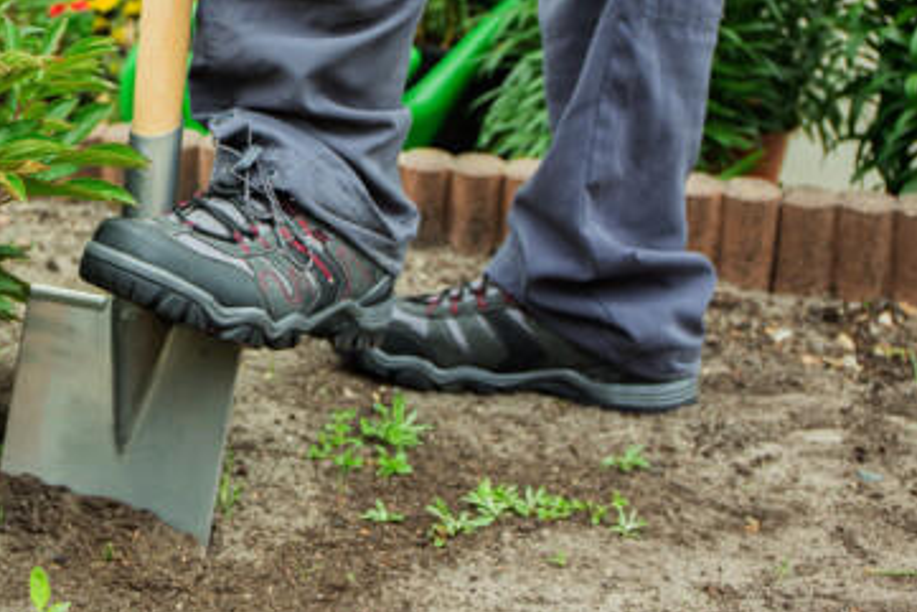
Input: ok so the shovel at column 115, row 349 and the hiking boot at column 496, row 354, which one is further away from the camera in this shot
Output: The hiking boot.
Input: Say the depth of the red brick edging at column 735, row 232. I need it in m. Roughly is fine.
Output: About 2.4 metres.
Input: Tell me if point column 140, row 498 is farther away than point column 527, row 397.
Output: No.
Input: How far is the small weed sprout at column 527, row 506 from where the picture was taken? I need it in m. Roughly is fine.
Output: About 1.8 metres.
